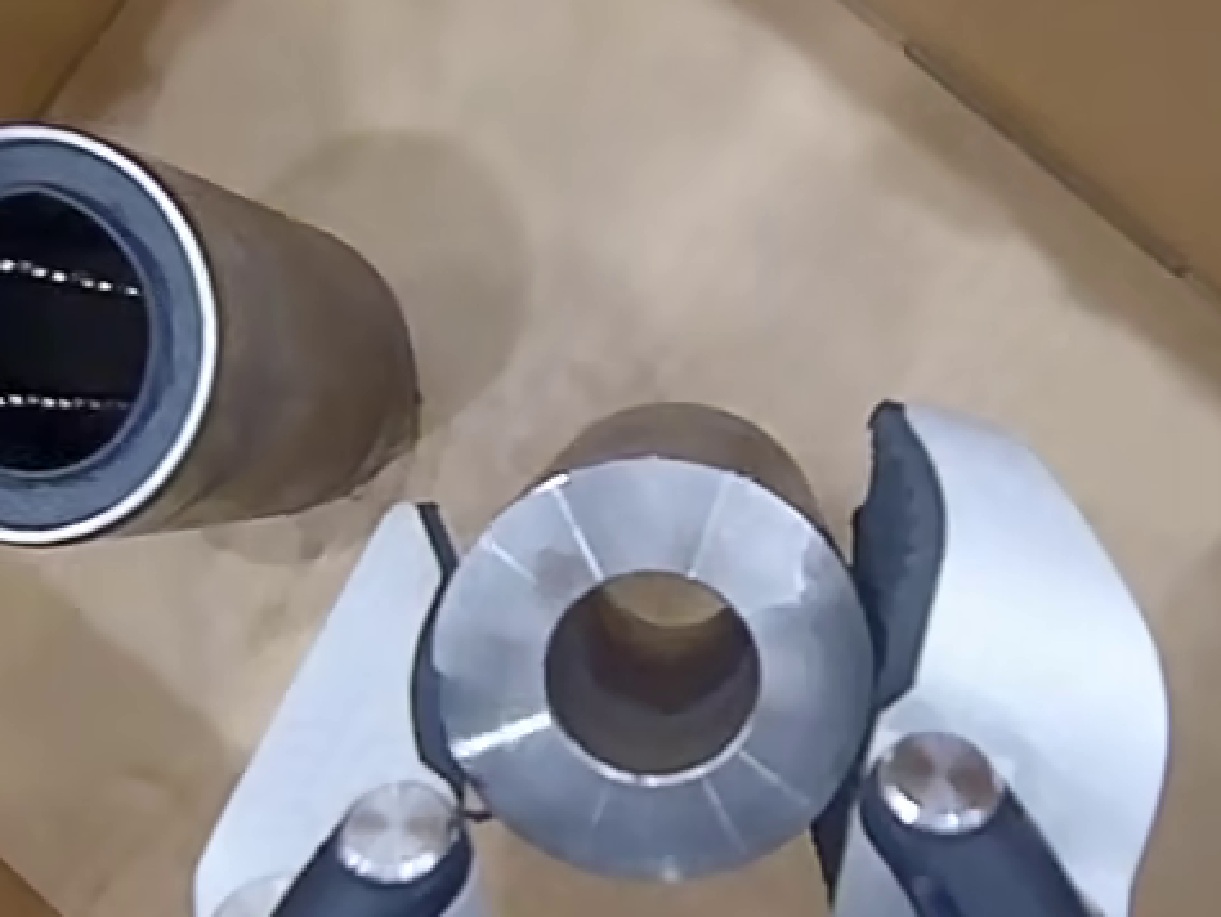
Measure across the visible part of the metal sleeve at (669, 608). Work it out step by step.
Physical span ~ 3.6 cm
Edge pixels: (588, 868), (714, 467)
Span in the image = sqrt((714 - 588)**2 + (868 - 467)**2) = 420 px
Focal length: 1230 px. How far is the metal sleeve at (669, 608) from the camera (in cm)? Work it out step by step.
Distance from the camera = focal length * physical span / span in the image = 1230 * 3.6 / 420 = 10.5 cm
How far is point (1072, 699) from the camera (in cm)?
8.3
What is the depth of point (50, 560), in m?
0.223
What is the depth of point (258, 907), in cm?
8.6
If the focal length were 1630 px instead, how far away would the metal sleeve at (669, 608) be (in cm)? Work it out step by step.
Distance from the camera = focal length * physical span / span in the image = 1630 * 3.6 / 420 = 14.0 cm
